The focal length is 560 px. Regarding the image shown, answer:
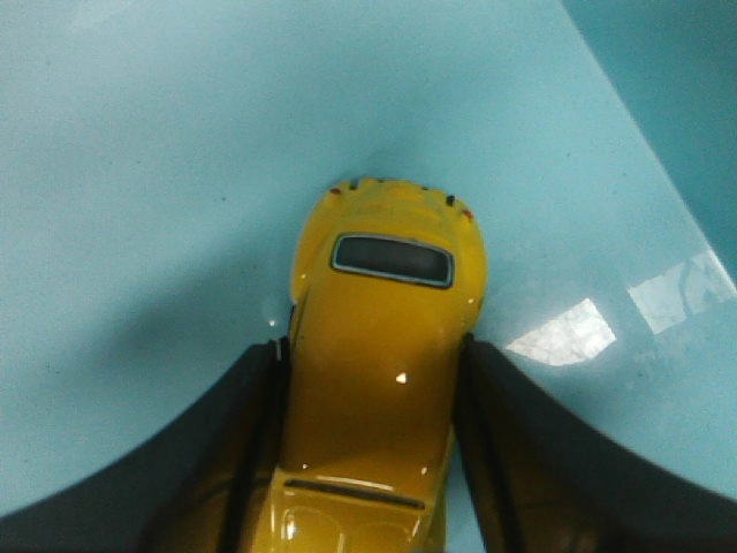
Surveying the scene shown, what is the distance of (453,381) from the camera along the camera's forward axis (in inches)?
4.65

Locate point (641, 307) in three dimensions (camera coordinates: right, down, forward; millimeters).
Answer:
(74, 15, 154)

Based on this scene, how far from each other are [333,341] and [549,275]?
73mm

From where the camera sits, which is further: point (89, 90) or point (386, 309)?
point (89, 90)

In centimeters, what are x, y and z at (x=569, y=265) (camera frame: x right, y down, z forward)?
(5.5, 0.4, 15.7)

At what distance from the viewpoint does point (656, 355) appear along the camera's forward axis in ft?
0.506

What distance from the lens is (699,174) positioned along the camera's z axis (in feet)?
0.470

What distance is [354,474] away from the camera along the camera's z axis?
11.2cm

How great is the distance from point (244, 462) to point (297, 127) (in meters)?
0.099

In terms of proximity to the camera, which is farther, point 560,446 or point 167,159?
point 167,159

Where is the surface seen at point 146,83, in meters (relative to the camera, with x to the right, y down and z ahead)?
(-0.065, -0.049, 0.167)

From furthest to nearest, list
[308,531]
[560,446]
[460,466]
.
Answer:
[460,466], [308,531], [560,446]

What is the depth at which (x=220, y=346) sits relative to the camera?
162 mm

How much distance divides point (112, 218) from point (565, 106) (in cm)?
13.4

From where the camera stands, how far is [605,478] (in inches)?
2.75

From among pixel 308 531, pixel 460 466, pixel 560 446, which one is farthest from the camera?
pixel 460 466

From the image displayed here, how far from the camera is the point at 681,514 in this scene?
62mm

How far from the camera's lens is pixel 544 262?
0.157 m

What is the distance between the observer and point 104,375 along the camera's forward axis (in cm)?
16.4

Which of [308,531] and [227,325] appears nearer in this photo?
[308,531]

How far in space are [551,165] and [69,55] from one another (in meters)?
0.144

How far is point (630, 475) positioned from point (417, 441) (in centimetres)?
4.9

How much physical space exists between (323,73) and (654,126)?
9.1 centimetres
